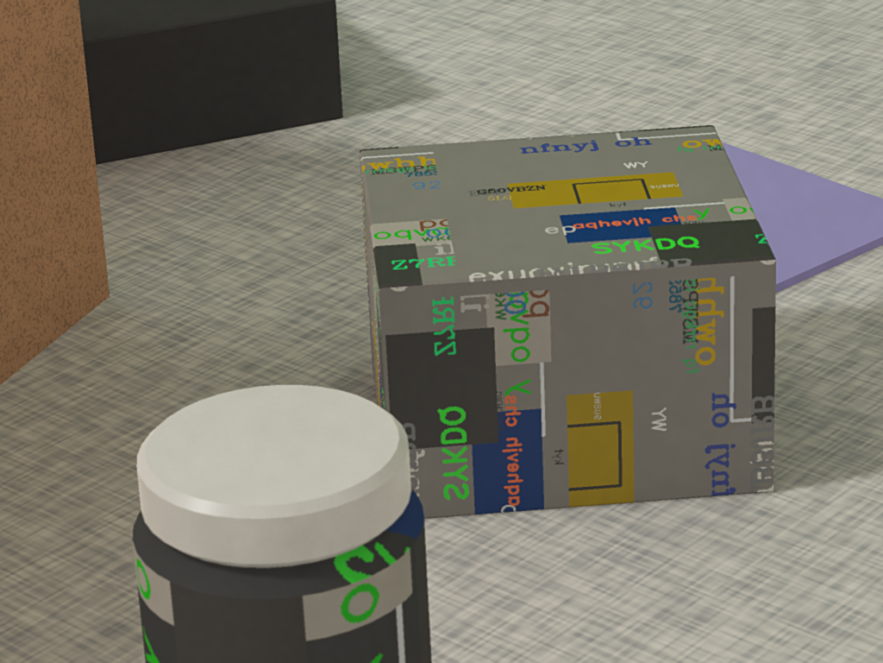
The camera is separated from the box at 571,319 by thirty inches.
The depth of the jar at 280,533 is twenty-two inches.
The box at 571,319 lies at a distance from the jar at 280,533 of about eight inches.
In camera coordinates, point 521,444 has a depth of thirty inches.
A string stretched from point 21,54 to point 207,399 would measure ten inches.
